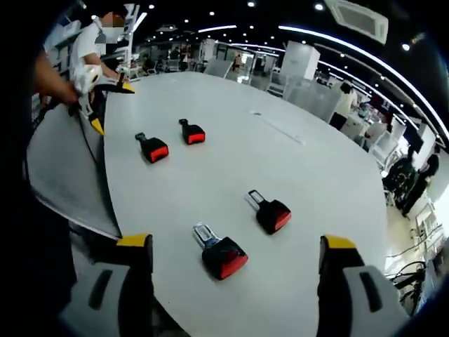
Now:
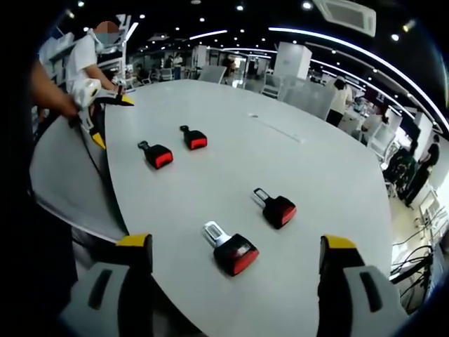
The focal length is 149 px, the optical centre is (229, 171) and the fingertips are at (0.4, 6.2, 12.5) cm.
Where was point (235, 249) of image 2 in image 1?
[224, 253]
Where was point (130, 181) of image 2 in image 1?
[124, 173]
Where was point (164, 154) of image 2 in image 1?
[160, 147]
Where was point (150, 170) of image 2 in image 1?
[145, 163]
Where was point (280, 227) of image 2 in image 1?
[274, 232]
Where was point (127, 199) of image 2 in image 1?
[120, 192]
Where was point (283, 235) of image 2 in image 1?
[276, 241]
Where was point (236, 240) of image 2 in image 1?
[226, 243]
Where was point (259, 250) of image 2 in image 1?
[249, 256]
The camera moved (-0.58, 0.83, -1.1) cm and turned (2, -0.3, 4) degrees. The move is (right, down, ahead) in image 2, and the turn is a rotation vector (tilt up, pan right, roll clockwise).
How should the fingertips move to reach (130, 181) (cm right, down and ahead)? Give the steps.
Match in image 1: (124, 173)
Lens distortion: too large to triangulate
Estimated depth ≈ 27.3 cm
Right of the camera ≈ -21.8 cm
Down from the camera ≈ 2.2 cm
From the fingertips = (right, down, depth) − fingertips = (-21.8, 2.2, 27.3) − (0.4, 6.2, 12.5) = (-22.2, -4.0, 14.8) cm
Would closing now pinch that exact spot? no
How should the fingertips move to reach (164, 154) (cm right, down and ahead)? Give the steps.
Match in image 1: (160, 147)
Lens distortion: small
Corrected for the turn = (160, 147) rotated by (-2, 0.3, -4) degrees = (160, 157)
Parallax in x = 160 − 164 = -4 px, too small to triangulate
Estimated depth ≈ 30.8 cm
Right of the camera ≈ -14.5 cm
Down from the camera ≈ -3.9 cm
From the fingertips = (right, down, depth) − fingertips = (-14.5, -3.9, 30.8) − (0.4, 6.2, 12.5) = (-14.9, -10.1, 18.3) cm
Would closing now pinch that exact spot? no
